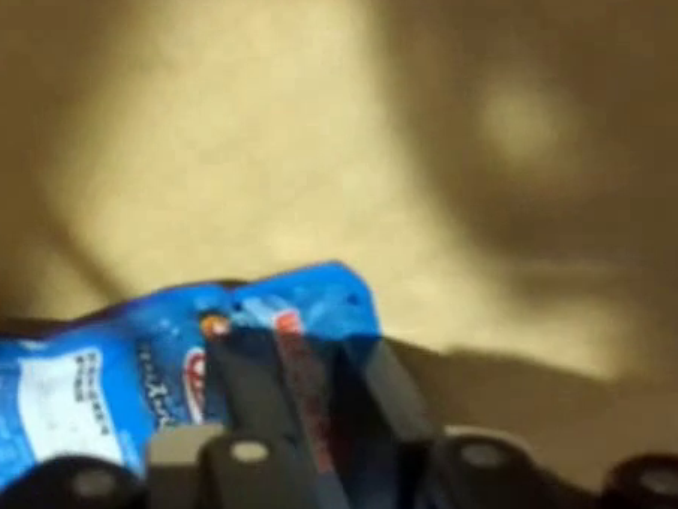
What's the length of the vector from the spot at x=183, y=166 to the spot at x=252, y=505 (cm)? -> Somewhere around 7.2 centimeters.
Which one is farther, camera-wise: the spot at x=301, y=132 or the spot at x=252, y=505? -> The spot at x=301, y=132, it's more distant.
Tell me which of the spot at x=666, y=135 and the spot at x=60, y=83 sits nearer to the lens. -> The spot at x=666, y=135 sits closer.
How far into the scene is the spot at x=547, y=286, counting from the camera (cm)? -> Maybe 16.1 centimeters.
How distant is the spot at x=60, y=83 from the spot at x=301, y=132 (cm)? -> About 4.2 centimeters apart.
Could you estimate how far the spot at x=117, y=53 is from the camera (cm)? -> It's about 16.9 centimeters away.
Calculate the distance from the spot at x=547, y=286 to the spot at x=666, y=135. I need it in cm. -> Roughly 2.6 centimeters.
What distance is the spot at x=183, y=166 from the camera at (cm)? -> The spot at x=183, y=166 sits about 17.4 centimeters away.
